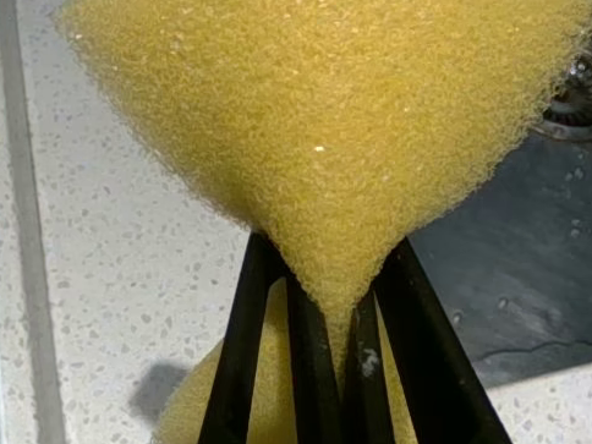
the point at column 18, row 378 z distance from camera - 11.5 in.
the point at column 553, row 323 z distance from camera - 24.0 in.
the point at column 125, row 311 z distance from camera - 13.8 in.
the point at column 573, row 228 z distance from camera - 25.5 in.
